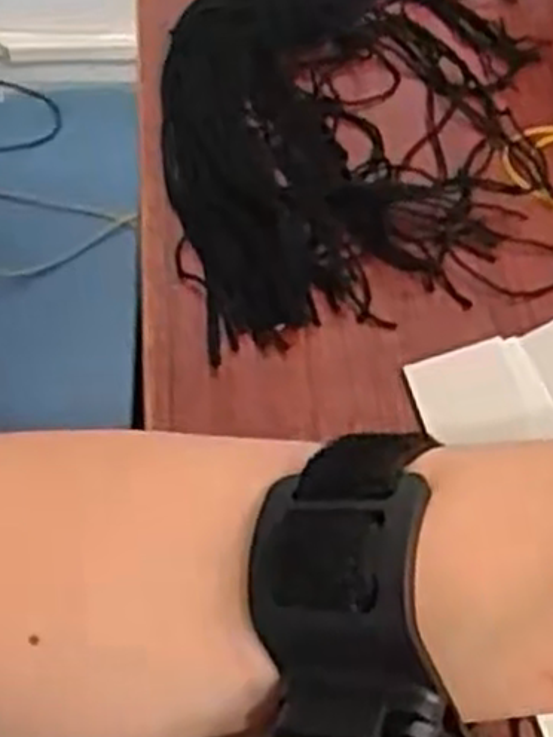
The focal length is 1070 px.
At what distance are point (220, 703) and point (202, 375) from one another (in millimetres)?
123

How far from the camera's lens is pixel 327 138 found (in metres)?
0.391

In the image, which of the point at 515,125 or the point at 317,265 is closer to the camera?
the point at 317,265

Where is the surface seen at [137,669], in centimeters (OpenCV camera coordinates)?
(-3.0, 6.5, 23.2)

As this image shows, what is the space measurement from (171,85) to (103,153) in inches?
39.57

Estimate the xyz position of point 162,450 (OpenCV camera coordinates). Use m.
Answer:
(-0.028, 0.020, 0.259)

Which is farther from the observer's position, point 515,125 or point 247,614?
point 515,125

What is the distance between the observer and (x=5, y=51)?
1.389 meters

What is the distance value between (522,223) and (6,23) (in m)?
1.123

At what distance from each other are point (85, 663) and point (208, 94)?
0.743 feet

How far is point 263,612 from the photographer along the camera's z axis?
21.7 cm

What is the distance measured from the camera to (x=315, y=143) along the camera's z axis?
1.275 ft

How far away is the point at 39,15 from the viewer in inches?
52.87

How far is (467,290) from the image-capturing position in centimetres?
36.6

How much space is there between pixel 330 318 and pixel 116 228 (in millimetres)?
980

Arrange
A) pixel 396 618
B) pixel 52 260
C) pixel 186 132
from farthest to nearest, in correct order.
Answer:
pixel 52 260 → pixel 186 132 → pixel 396 618

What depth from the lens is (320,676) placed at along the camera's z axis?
219 mm

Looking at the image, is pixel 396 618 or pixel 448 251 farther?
pixel 448 251

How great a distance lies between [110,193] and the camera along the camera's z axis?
1324 millimetres

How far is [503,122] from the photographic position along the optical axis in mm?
415

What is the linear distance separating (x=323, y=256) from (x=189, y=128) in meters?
0.072

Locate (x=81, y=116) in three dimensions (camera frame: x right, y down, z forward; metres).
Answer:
(-0.264, -0.341, 1.419)

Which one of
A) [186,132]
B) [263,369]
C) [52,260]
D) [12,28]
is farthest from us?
[12,28]
